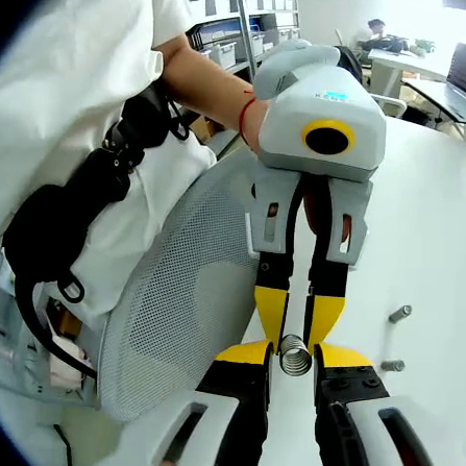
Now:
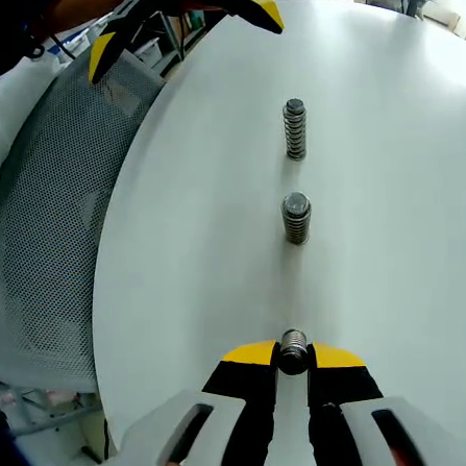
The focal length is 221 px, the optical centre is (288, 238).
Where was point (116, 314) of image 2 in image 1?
hidden
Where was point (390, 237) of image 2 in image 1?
[425, 371]
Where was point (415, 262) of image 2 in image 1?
[433, 384]
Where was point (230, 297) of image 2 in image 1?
hidden
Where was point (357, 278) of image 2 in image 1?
[403, 390]
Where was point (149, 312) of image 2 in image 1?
[282, 393]
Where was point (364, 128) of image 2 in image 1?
[429, 302]
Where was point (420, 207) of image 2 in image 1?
[445, 355]
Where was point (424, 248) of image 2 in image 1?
[440, 377]
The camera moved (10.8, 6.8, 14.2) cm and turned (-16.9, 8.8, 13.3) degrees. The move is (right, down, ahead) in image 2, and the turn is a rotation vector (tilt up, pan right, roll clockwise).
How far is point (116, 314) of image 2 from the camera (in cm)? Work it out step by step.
Same point in image 1: hidden, so can't triangulate
Estimated depth ≈ 15.3 cm
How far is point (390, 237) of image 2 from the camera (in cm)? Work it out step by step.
Same point in image 1: (425, 371)
Lens distortion: too large to triangulate
Estimated depth ≈ 16.0 cm
